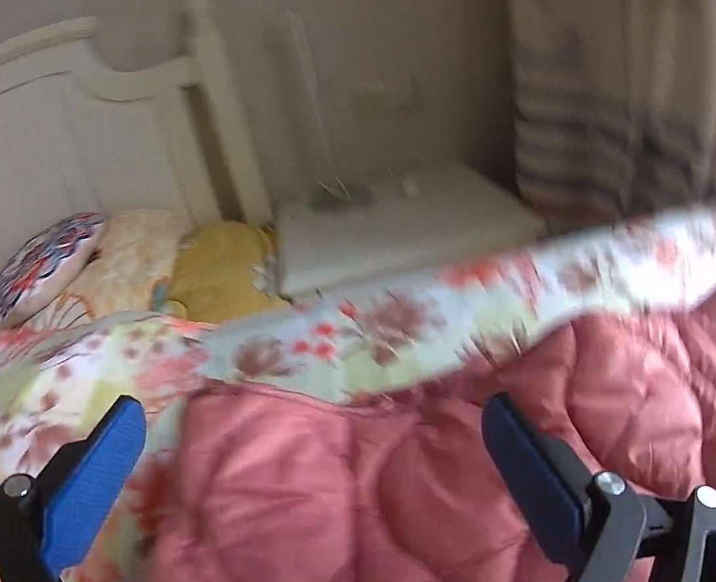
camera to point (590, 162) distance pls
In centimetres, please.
I'd estimate 72.0 centimetres.
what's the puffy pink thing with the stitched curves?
a quilted blanket
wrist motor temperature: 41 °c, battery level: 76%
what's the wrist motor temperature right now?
the wrist motor is at 41 °c.
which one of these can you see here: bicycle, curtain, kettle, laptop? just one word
curtain
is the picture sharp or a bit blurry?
a bit blurry
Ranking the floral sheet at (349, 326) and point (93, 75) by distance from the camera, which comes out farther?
Point (93, 75) lies farther out.
